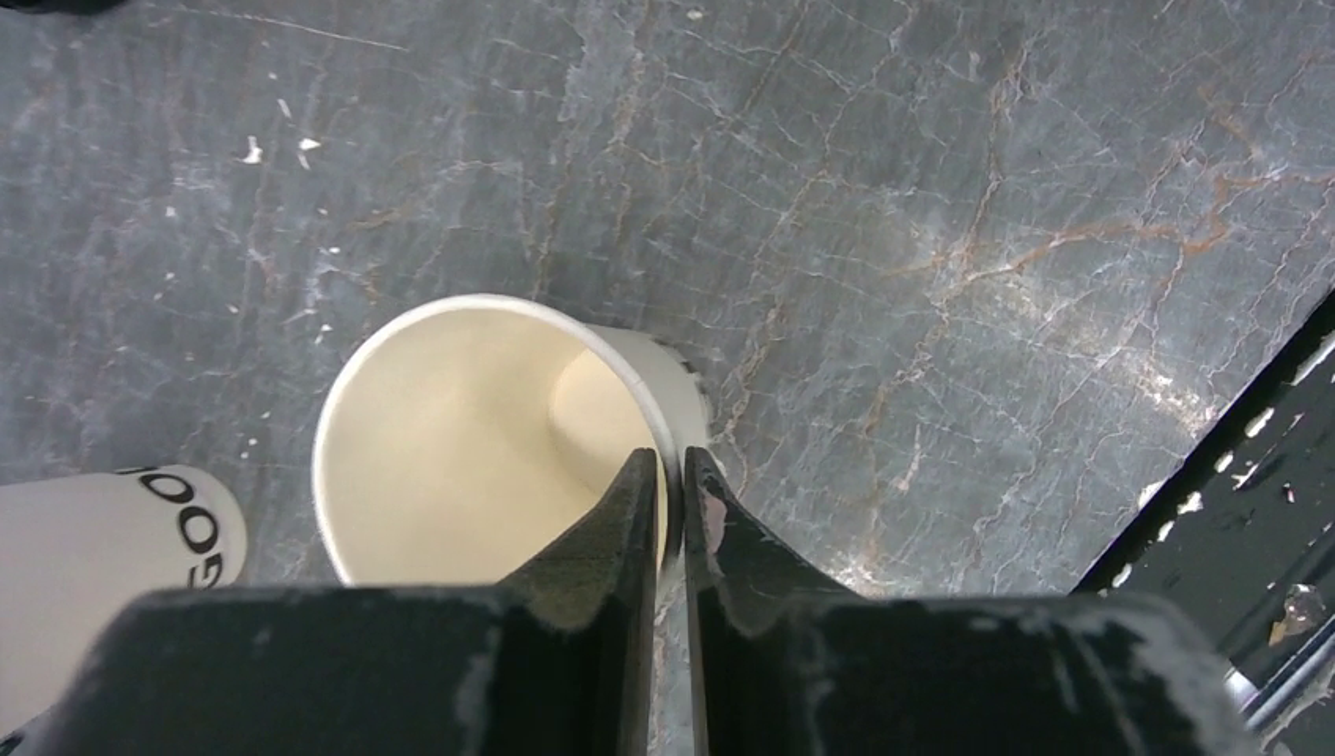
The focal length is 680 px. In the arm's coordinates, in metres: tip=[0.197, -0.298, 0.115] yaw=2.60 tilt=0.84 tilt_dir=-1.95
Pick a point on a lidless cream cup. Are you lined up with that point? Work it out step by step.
Lidless cream cup: at (473, 443)
Spot straight below the gripper: (669, 465)
Gap right in the image ≈ -0.061 m
Gap up in the image ≈ -0.001 m
Image right, in the arm's axes = (cos(yaw), sin(yaw)) = (cos(2.60), sin(2.60)) = (-0.857, 0.516)
Image up, in the arm's axes = (-sin(yaw), cos(yaw)) = (-0.516, -0.857)
Move = gap right × image right + gap up × image up = -0.061 × (-0.857, 0.516) + (-0.001) × (-0.516, -0.857) = (0.053, -0.031) m
Target = tip + move = (0.197, -0.298) + (0.053, -0.031) = (0.250, -0.329) m
Length of the move = √(0.053² + (-0.031)²) = 0.061 m
Lined up (within 0.02 m)? 0.061 ≥ 0.02, so no
